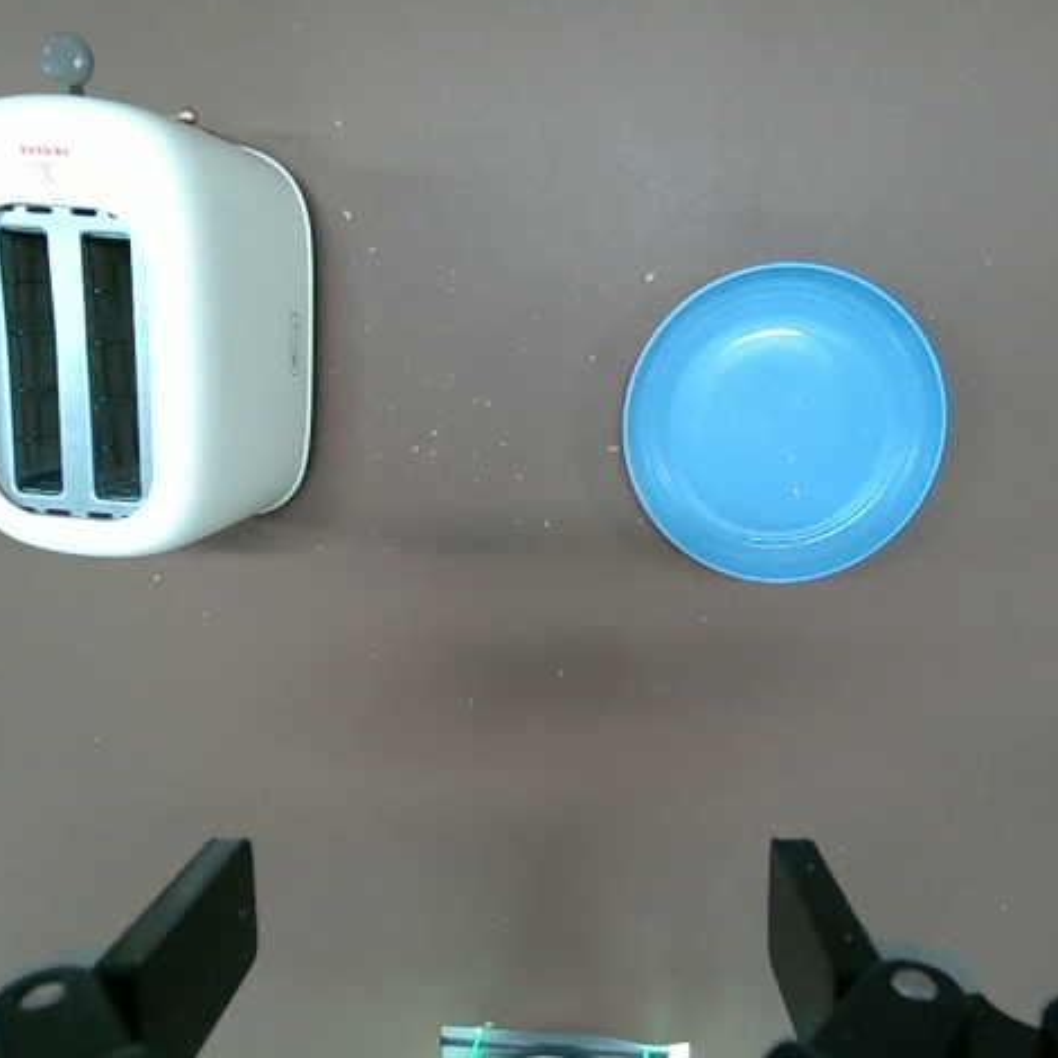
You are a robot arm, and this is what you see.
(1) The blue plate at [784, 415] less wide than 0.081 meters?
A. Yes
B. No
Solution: B.
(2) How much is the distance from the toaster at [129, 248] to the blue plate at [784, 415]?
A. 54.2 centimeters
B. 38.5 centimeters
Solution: B.
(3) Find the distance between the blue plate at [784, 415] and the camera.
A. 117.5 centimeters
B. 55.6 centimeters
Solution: B.
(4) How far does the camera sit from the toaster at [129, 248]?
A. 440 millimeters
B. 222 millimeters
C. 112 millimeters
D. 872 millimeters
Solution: A.
